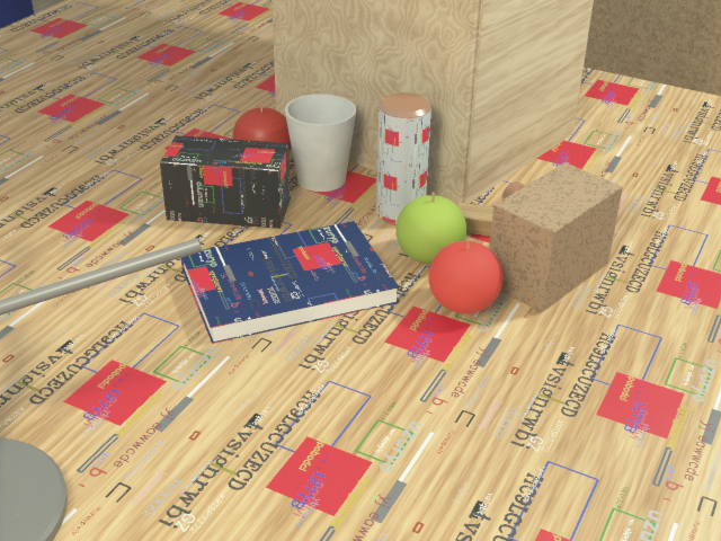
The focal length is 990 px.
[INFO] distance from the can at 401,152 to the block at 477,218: 10.9 centimeters
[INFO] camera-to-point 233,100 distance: 130.6 centimeters
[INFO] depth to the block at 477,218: 104.0 centimeters
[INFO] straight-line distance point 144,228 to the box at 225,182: 10.3 centimeters
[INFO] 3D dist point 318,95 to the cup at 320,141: 7.5 centimeters
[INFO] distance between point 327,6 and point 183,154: 23.3 centimeters
